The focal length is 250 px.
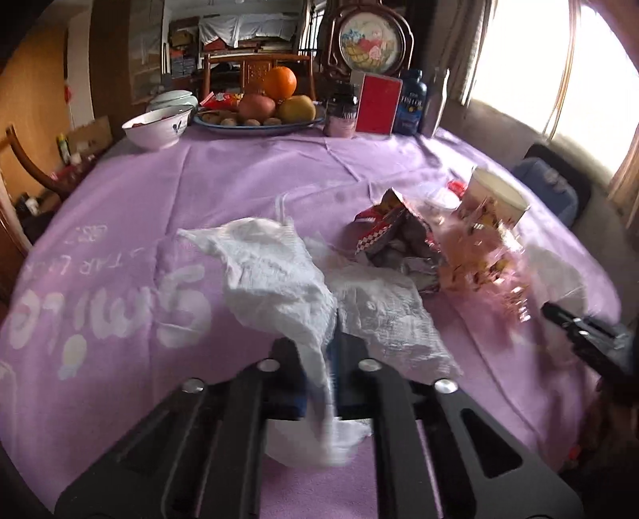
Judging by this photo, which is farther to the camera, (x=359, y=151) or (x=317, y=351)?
(x=359, y=151)

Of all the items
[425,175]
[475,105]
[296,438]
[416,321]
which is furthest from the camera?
[475,105]

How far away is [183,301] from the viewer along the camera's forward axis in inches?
6.33

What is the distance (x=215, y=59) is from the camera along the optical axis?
33.00 inches

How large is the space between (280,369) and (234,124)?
0.47m

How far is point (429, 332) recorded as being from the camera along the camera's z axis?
0.14m

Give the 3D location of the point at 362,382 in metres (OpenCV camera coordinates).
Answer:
(0.014, 0.042, 0.073)

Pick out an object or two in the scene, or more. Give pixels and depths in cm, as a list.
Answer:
- purple tablecloth [240,180]: 28.9 cm

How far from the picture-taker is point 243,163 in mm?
325

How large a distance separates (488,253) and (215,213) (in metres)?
0.26

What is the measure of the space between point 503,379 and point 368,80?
0.55 meters

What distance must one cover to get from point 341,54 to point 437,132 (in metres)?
0.37

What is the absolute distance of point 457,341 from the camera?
163 millimetres

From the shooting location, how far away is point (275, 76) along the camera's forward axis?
0.39 m

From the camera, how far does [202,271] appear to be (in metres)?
0.18

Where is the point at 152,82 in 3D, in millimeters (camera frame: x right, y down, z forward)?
(-1902, -1957, 1762)

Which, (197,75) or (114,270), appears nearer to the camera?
(114,270)

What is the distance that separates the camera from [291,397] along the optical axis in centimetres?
6.7
